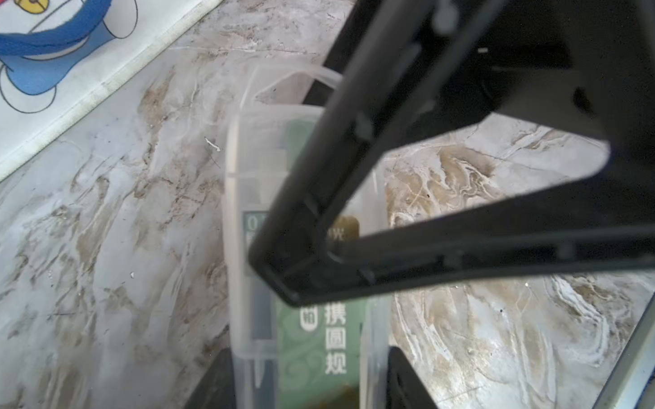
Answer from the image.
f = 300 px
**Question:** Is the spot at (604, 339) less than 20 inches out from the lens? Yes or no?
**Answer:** Yes

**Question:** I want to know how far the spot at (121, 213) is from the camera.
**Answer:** 8.9 inches

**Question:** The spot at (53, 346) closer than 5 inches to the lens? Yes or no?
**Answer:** No

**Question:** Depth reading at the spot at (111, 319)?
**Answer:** 7.9 inches

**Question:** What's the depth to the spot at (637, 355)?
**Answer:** 8.3 inches

